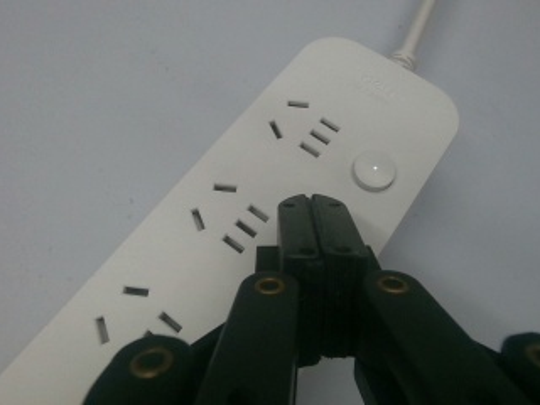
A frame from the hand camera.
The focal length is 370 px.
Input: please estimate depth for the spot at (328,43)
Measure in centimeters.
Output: About 14.5 centimeters from the camera.
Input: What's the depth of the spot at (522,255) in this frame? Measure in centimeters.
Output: The spot at (522,255) sits about 14.6 centimeters away.
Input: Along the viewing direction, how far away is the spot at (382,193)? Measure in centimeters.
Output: I'd estimate 12.1 centimeters.
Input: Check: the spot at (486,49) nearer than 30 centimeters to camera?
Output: Yes
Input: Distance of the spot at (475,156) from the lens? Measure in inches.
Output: Estimated at 6.4 inches.
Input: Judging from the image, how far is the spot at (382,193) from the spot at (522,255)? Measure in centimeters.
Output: Somewhere around 7.3 centimeters.
